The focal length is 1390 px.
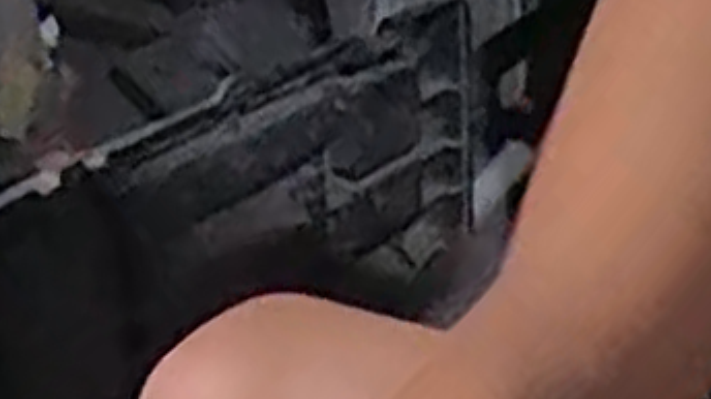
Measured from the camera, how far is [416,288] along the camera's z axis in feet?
3.165

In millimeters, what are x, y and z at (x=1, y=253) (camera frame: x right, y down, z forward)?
(-174, 26, 682)

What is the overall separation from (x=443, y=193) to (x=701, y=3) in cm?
67.1

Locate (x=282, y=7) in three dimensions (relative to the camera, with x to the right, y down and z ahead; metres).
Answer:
(-0.081, -0.213, 1.537)

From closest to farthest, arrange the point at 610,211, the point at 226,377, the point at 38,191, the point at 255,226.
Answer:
the point at 610,211
the point at 226,377
the point at 38,191
the point at 255,226

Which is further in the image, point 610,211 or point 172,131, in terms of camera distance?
point 172,131

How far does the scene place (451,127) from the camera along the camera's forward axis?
95.0 cm

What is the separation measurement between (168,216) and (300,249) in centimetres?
12.4

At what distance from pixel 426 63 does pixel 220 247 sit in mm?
196

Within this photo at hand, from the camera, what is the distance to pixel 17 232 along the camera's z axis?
686 millimetres

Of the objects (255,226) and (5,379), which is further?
(255,226)

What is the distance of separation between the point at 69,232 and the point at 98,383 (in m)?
0.105

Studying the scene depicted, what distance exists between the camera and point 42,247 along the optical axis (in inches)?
27.85

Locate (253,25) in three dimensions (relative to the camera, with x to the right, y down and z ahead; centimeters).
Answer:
(-11.2, -18.9, 151.3)

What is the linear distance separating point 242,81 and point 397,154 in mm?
166

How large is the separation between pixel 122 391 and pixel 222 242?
0.341 ft

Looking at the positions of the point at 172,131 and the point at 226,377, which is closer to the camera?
the point at 226,377

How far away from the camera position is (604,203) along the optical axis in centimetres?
34.2

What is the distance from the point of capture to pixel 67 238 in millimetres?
719

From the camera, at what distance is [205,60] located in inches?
54.68

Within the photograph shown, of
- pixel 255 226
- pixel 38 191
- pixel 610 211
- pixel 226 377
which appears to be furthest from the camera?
pixel 255 226

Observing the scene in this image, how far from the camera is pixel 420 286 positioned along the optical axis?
3.173 ft

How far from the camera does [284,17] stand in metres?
1.561
